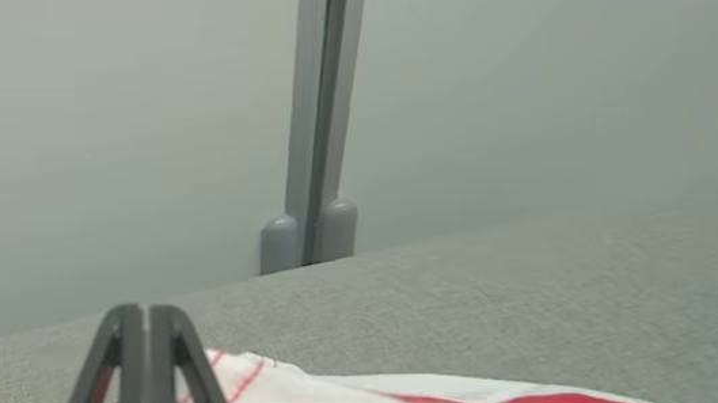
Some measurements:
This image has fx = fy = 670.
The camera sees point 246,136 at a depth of 615 mm.
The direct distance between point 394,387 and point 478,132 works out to 510 mm.
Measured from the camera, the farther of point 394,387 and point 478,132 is point 478,132.
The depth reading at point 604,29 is 781 mm.
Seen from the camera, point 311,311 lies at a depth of 348 mm.
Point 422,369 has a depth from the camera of 307 mm.
